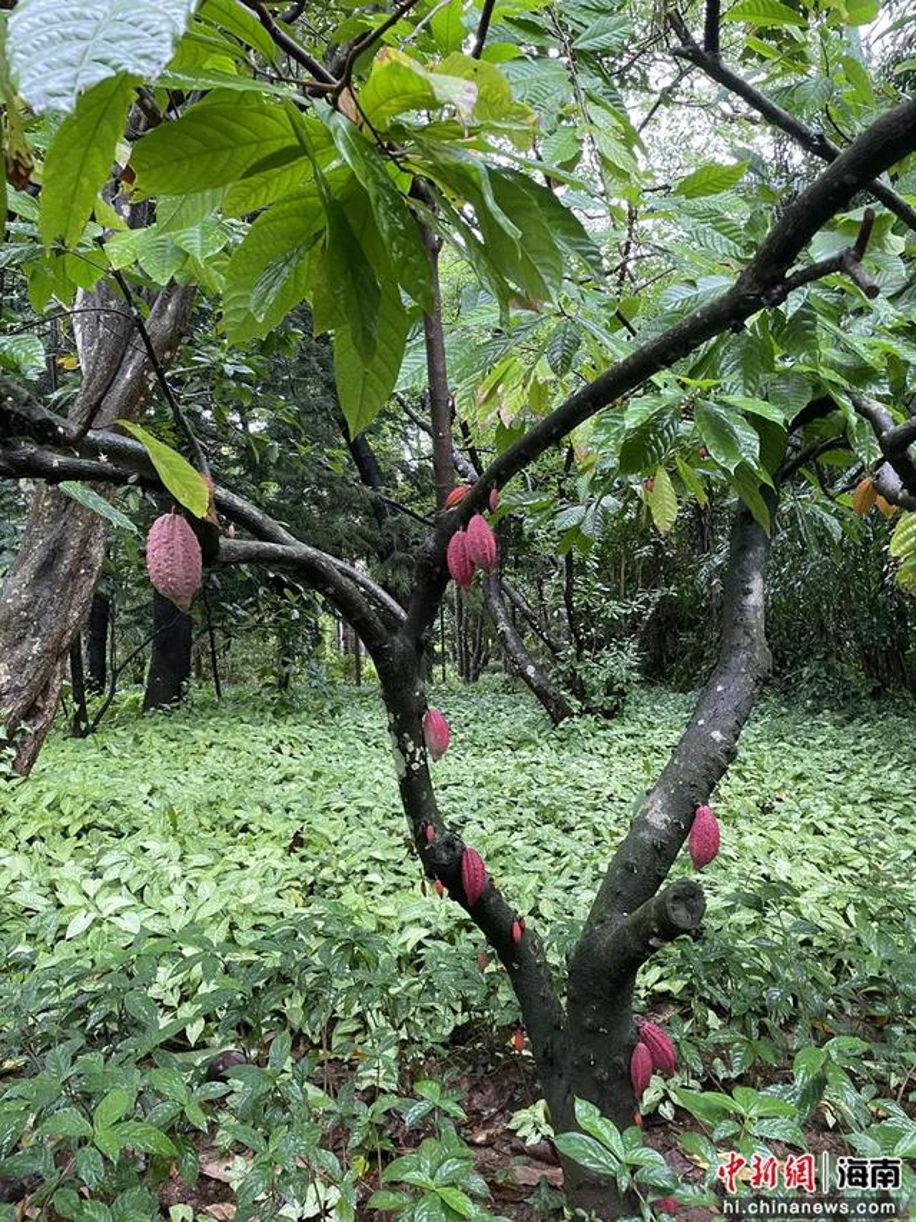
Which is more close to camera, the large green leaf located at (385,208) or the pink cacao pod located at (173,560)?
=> the large green leaf
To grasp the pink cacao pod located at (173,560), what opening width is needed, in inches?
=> 3.2 inches
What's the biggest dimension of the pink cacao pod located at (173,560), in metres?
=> 0.142 metres
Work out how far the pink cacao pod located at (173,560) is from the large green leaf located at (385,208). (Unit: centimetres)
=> 59.1 centimetres
